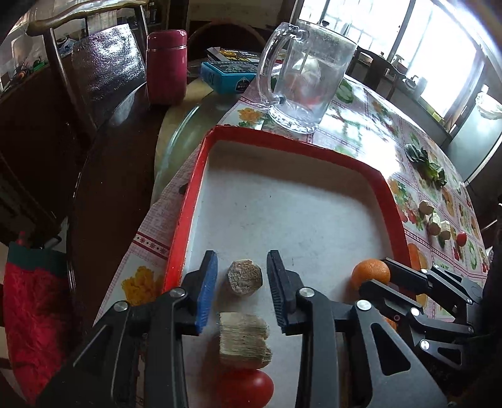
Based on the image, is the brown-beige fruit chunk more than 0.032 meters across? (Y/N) N
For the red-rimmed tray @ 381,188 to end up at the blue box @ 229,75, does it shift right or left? left
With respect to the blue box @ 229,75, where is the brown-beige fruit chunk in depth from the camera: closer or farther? closer
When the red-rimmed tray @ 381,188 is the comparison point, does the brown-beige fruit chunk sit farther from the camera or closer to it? closer
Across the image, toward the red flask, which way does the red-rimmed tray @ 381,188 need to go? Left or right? left
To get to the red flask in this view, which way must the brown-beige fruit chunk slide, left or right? left
